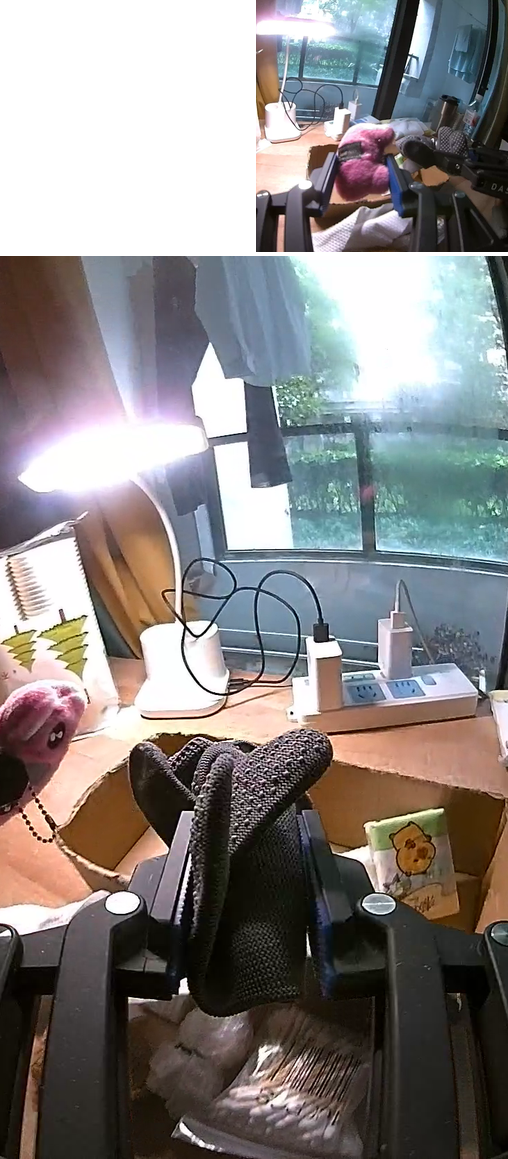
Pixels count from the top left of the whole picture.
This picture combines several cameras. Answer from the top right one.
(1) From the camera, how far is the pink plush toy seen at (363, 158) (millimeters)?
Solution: 110 millimetres
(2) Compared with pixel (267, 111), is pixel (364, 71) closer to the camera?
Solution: no
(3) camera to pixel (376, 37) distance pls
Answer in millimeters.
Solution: 523 millimetres
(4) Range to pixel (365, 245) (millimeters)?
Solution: 153 millimetres
